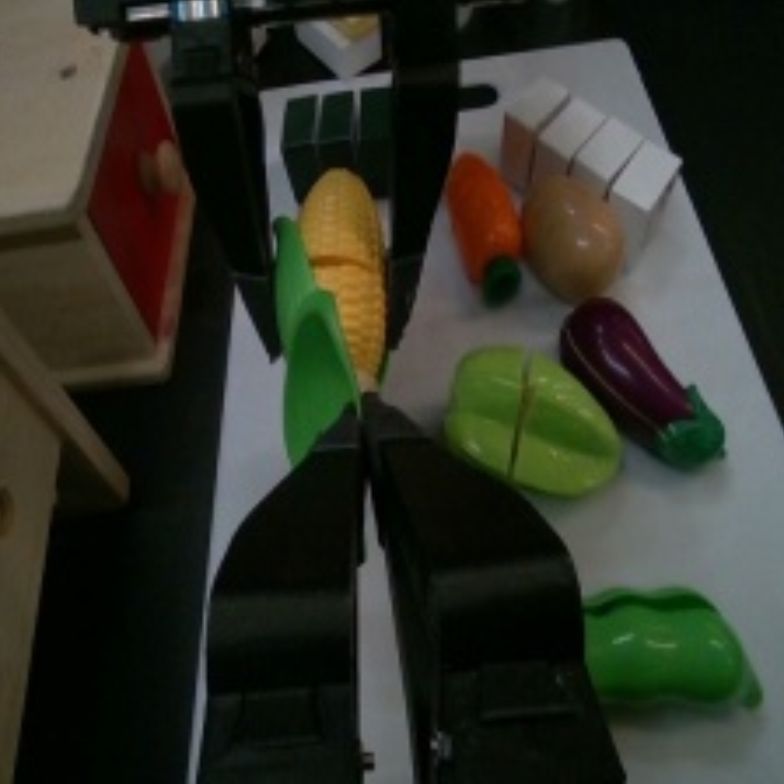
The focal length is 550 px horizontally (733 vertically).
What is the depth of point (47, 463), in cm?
20.7
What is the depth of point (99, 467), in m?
0.237
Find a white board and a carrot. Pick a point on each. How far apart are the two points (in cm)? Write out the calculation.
White board: at (705, 302), depth ≈ 26.2 cm
Carrot: at (484, 222), depth ≈ 27.0 cm
Gap in the image plane ≈ 10.9 cm
Depth gap = 27.0 − 26.2 = 0.8 cm
Distance = √(gap in the image plane² + depth gap²) = √(10.9² + 0.8²) = 10.9 cm
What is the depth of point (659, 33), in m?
0.361
